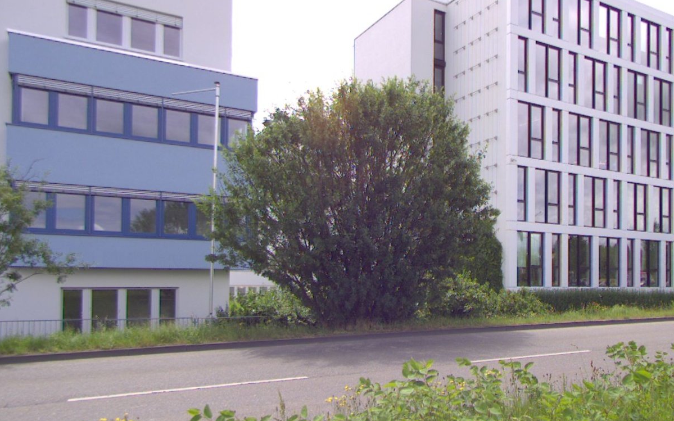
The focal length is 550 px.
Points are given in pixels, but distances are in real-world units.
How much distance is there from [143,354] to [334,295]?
4564mm

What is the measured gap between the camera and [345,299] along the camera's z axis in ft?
41.5

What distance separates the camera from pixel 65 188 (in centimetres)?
2137

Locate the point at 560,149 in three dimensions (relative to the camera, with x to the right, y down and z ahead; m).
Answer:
(13.18, -3.46, 32.18)

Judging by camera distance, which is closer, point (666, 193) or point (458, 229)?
point (458, 229)

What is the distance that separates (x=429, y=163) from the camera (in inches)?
525

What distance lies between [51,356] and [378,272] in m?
6.82

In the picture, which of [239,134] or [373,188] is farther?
[373,188]

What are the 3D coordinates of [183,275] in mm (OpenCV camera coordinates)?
(-6407, 2636, 23673)

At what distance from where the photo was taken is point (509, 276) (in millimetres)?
29638

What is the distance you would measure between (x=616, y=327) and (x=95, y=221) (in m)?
18.4

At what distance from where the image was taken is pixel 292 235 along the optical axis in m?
13.3

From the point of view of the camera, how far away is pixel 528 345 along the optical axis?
411 inches

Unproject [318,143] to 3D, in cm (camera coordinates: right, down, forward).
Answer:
(-36, -132, 1177)

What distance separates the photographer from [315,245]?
12.0m

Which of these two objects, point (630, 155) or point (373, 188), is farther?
point (630, 155)

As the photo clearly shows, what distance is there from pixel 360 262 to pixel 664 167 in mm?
32494

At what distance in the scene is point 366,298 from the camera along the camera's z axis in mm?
13169

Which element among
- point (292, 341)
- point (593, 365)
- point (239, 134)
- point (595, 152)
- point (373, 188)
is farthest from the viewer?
point (595, 152)

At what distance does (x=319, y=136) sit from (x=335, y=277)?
318 centimetres

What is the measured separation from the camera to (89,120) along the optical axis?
22.1m

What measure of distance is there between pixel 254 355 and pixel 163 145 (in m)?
15.5

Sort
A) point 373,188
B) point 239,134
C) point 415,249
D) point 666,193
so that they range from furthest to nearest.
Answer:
point 666,193 > point 415,249 > point 373,188 > point 239,134
